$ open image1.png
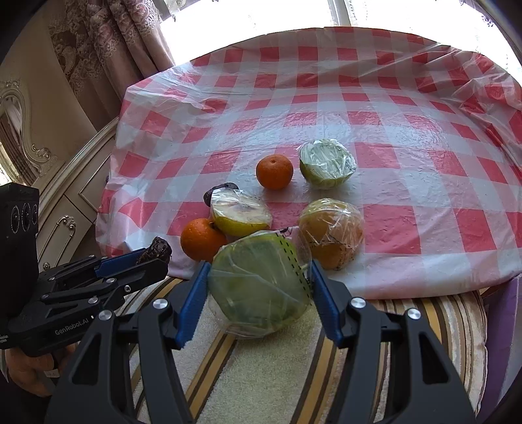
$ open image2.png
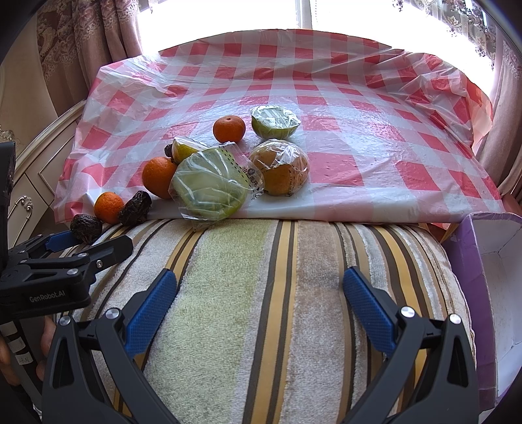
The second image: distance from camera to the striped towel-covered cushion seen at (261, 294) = 9.9 cm
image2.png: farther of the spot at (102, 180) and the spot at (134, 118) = The spot at (134, 118)
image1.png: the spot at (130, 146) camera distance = 35.5 cm
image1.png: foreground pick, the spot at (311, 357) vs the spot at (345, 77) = The spot at (311, 357)
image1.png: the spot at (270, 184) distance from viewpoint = 21.5 cm
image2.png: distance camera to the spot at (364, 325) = 7.4 cm
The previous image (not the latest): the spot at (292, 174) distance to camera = 21.6 cm
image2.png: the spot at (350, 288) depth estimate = 9.5 cm
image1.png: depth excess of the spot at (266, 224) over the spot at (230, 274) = 6.8 cm
